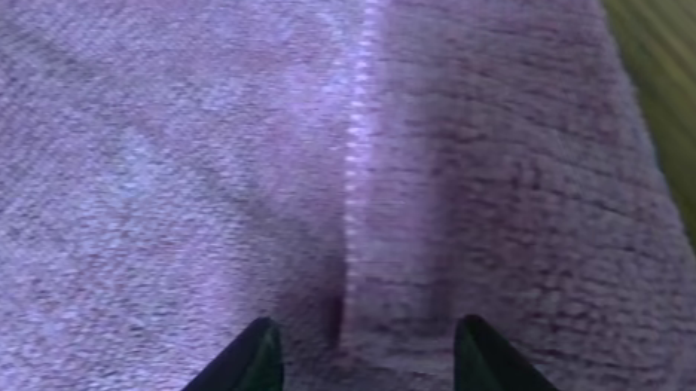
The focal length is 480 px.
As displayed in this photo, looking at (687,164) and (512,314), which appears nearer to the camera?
(512,314)

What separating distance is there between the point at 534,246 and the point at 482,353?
0.121 ft

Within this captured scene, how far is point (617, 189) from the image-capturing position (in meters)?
0.112

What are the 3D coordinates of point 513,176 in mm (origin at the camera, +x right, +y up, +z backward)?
(37, 4, -106)

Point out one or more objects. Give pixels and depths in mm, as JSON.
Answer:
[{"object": "cloth", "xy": [156, 121], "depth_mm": 104}]

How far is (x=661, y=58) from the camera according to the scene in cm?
13.3

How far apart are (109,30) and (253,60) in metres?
0.031

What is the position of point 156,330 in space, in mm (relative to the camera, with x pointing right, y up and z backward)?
(-40, -28, -103)

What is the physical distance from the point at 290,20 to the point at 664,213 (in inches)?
3.99

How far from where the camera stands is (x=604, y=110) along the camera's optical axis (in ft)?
0.375

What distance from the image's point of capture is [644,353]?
10.7 centimetres

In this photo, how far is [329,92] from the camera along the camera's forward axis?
0.112 metres

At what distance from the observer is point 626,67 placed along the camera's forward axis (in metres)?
0.130

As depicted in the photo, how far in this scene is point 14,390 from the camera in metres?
0.097

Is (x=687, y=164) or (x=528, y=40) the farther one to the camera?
(x=687, y=164)

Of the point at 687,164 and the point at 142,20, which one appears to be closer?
the point at 142,20

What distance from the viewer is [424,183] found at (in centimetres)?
10.4

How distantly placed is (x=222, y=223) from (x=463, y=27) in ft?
0.228
